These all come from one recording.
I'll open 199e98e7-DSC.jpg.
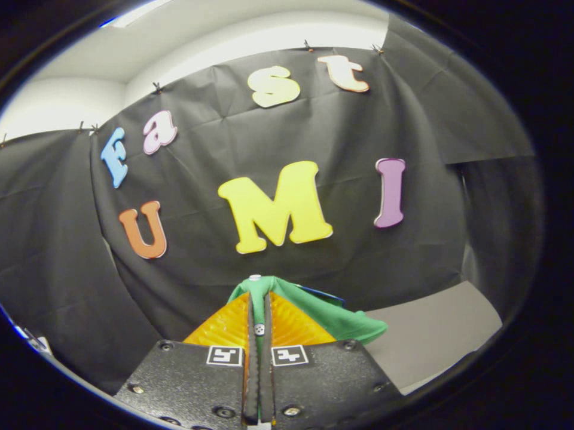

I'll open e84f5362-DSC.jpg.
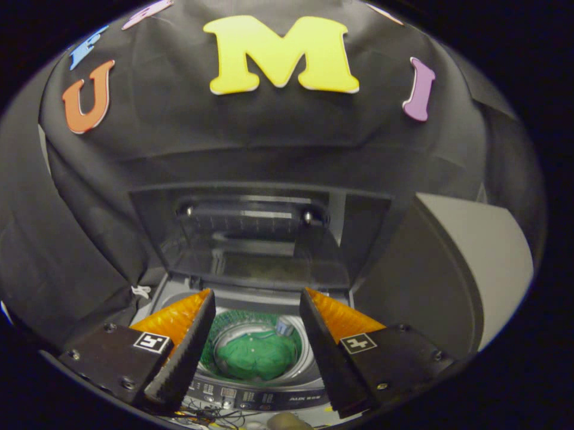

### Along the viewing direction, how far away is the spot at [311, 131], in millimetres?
The camera sees the spot at [311, 131] at a depth of 460 mm.

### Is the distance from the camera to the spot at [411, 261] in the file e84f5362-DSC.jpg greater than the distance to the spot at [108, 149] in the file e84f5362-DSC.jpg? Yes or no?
No

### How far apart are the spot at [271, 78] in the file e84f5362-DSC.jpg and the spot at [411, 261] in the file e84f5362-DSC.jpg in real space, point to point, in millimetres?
A string stretched from the spot at [271, 78] in the file e84f5362-DSC.jpg to the spot at [411, 261] in the file e84f5362-DSC.jpg would measure 487 mm.

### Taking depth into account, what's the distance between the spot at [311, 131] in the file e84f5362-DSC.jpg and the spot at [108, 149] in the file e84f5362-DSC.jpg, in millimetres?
Taking depth into account, the spot at [311, 131] in the file e84f5362-DSC.jpg and the spot at [108, 149] in the file e84f5362-DSC.jpg are 650 mm apart.

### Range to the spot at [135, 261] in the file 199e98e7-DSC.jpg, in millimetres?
The range from the camera to the spot at [135, 261] in the file 199e98e7-DSC.jpg is 782 mm.

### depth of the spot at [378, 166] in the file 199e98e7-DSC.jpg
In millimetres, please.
The camera depth at the spot at [378, 166] in the file 199e98e7-DSC.jpg is 655 mm.

